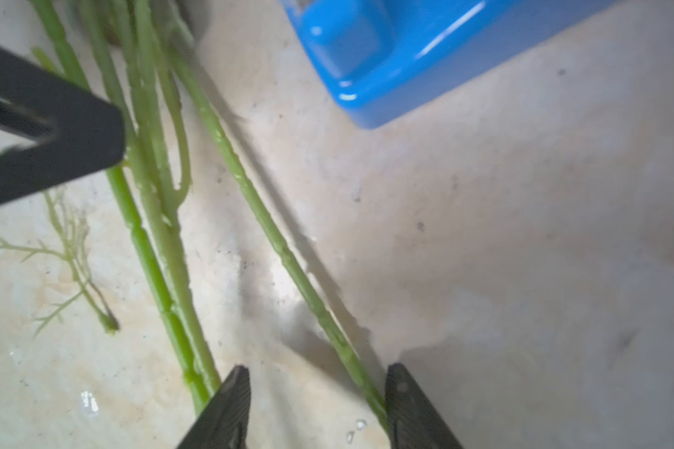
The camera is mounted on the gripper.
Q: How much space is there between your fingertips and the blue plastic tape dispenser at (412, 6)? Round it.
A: About 4 in from the blue plastic tape dispenser at (412, 6).
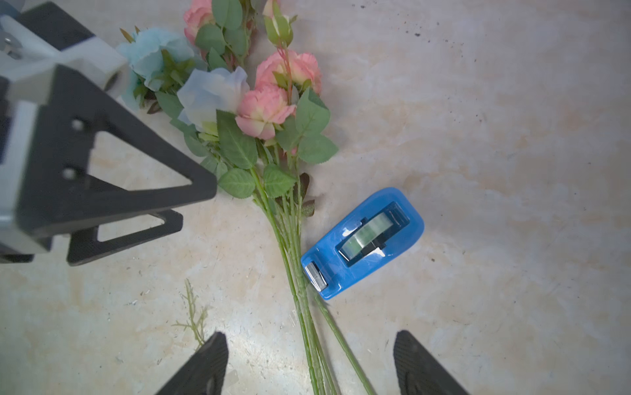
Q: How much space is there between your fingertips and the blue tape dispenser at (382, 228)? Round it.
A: About 4 in from the blue tape dispenser at (382, 228).
